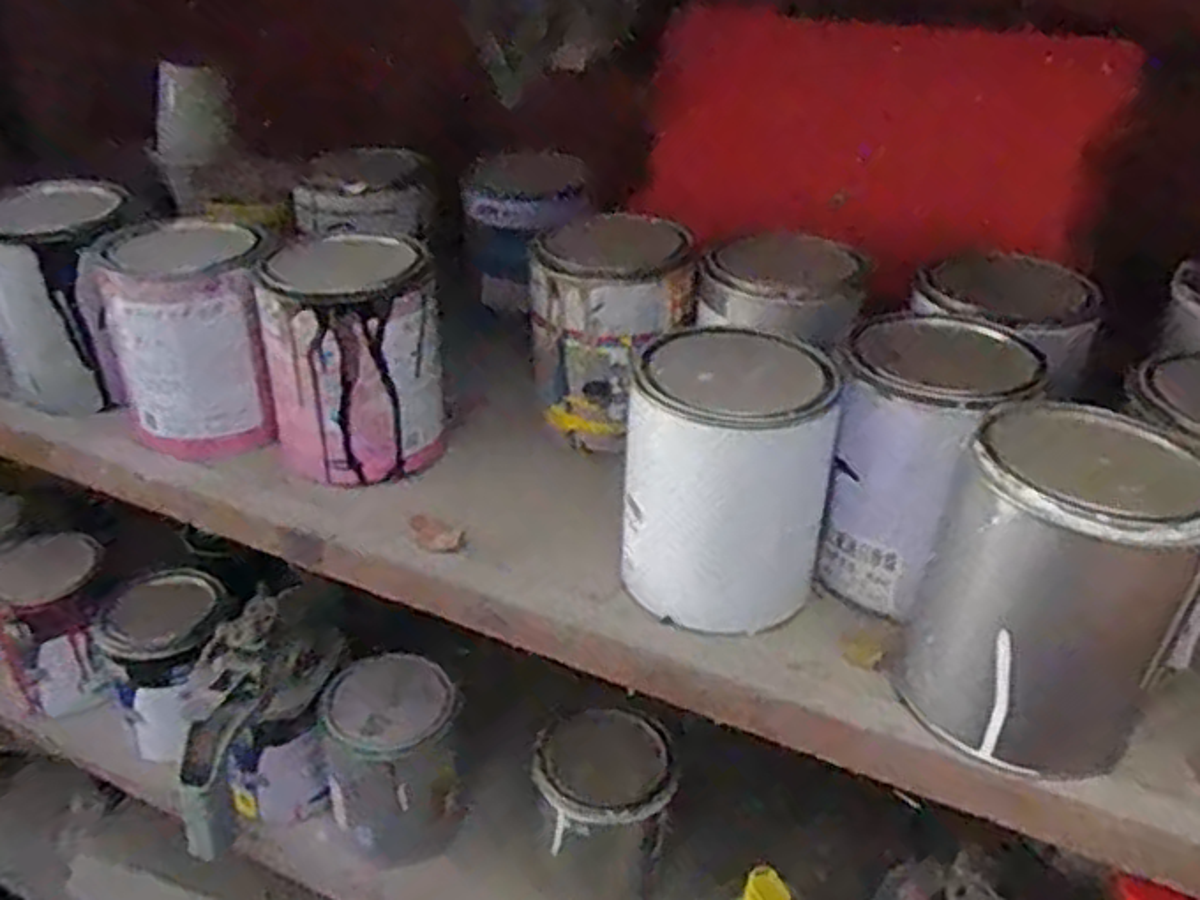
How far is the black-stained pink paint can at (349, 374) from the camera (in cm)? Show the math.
Opposite edges: (349, 232), (349, 486)
True size ≈ 16.2 cm
Apparent size = 486 − 232 = 254 px
Focal length ≈ 990 px
Depth = focal length × true size / apparent size = 990 × 16.2 / 254 = 63.1 cm
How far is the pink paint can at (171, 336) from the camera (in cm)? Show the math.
Opposite edges: (182, 216), (182, 458)
True size ≈ 16.0 cm
Apparent size = 458 − 216 = 242 px
Depth = focal length × true size / apparent size = 990 × 16.0 / 242 = 65.5 cm
